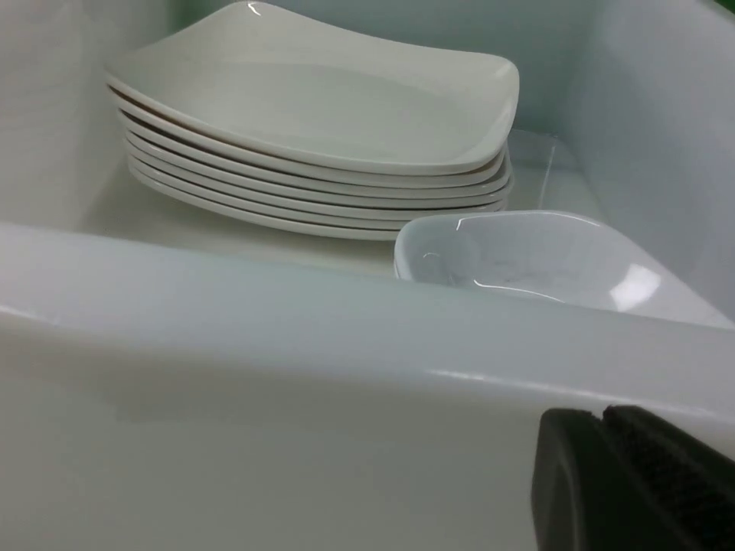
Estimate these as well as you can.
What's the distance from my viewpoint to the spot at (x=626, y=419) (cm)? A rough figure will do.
about 11 centimeters

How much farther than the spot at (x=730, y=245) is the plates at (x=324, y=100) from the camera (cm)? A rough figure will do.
about 11 centimeters

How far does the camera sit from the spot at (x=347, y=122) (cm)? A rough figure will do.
about 44 centimeters

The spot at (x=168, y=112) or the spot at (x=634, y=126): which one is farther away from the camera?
the spot at (x=634, y=126)

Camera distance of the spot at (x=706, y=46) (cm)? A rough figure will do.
about 41 centimeters

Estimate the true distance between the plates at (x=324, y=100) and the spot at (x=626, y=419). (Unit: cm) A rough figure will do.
about 38 centimeters

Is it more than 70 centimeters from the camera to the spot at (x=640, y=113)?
no

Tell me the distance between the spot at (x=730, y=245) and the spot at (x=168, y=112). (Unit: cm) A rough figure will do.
about 28 centimeters

